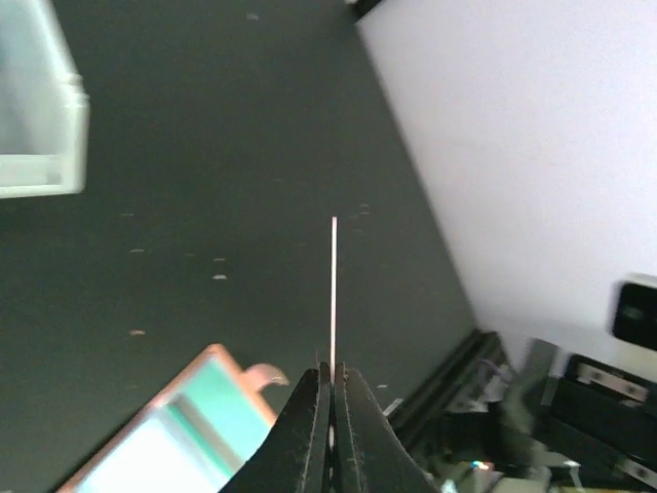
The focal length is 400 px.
Give me the depth of the surface at (240, 237). Answer: about 420 mm
Given the surface at (110, 399) and the surface at (181, 278), return the one farther from the camera. Answer: the surface at (181, 278)
Ranking the surface at (274, 178) and the surface at (171, 98) by distance from the camera, which comes out farther? Answer: the surface at (274, 178)
